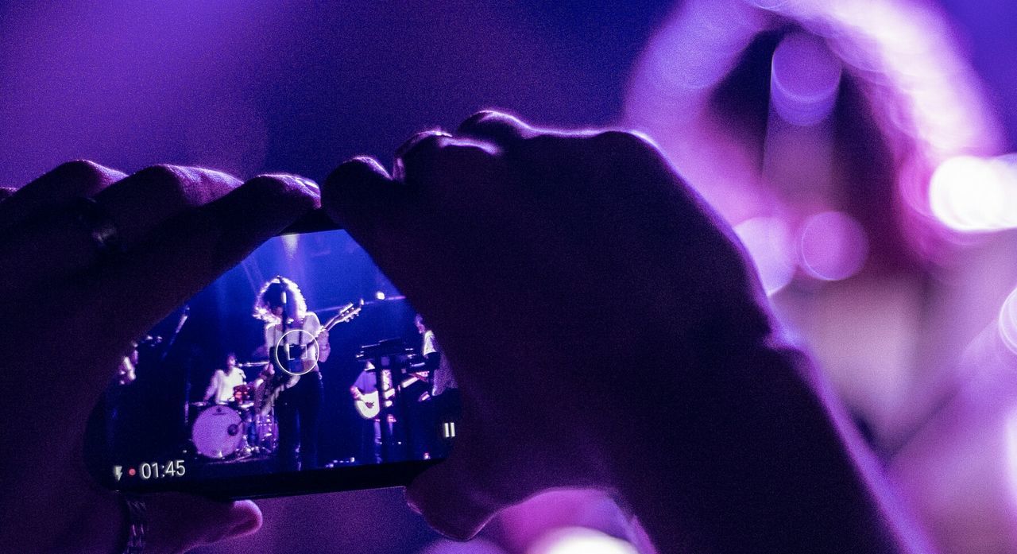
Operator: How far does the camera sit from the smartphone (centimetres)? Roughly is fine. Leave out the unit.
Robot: 20
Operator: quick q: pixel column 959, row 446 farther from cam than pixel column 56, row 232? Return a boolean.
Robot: True
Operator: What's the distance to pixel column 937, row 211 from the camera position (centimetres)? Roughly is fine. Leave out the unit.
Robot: 28
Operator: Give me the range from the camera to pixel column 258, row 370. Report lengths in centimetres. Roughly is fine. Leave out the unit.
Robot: 20
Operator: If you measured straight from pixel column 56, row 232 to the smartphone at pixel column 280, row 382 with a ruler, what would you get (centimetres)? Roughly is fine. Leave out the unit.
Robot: 7
